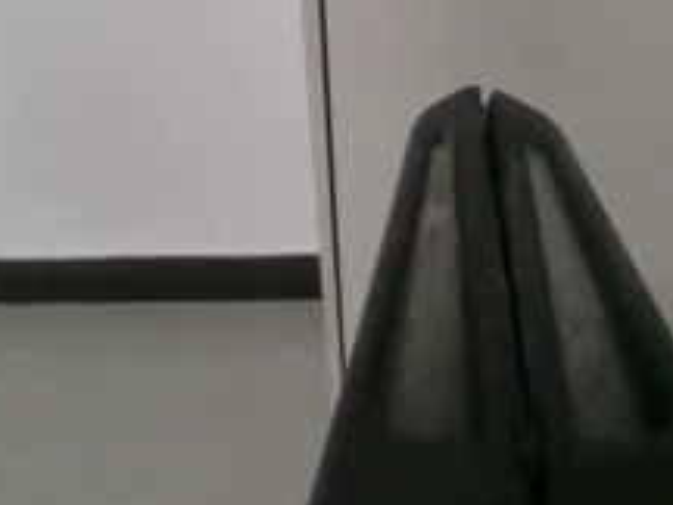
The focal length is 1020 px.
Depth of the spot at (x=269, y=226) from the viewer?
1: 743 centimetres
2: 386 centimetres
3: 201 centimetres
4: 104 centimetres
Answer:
4
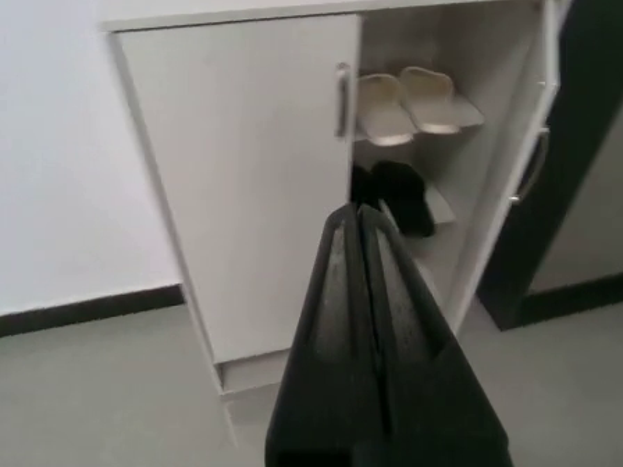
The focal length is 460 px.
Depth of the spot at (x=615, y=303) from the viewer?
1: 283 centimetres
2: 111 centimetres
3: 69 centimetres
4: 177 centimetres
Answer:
2
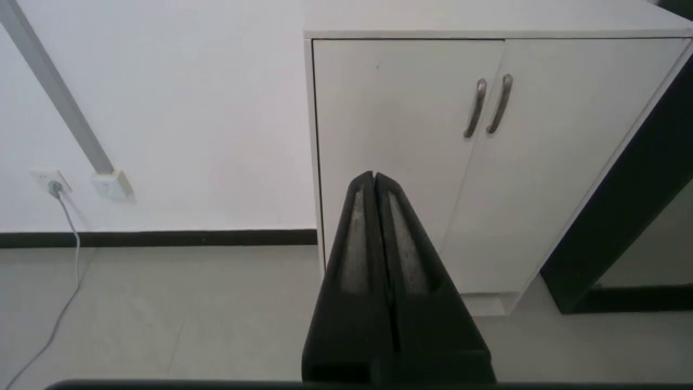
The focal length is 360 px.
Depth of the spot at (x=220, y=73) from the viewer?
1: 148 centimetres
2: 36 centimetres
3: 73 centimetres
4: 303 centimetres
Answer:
3
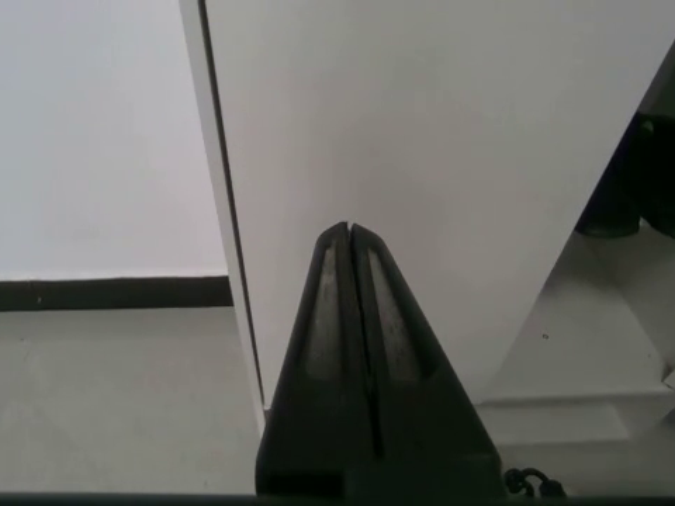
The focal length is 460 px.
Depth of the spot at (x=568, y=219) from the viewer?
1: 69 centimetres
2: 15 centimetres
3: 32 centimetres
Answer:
3
